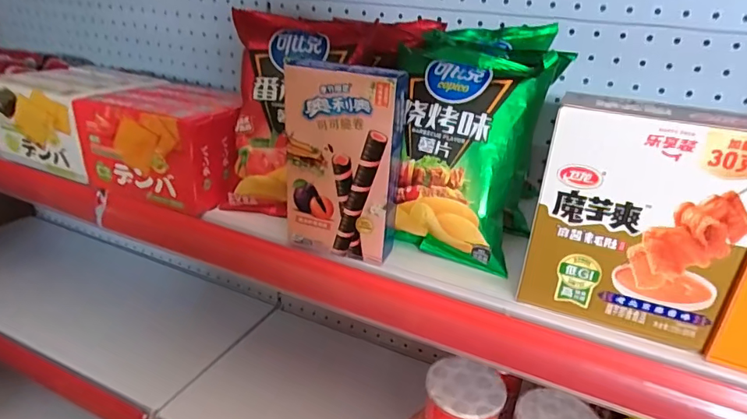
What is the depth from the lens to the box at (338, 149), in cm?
38.5
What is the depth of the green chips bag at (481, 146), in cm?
39.7
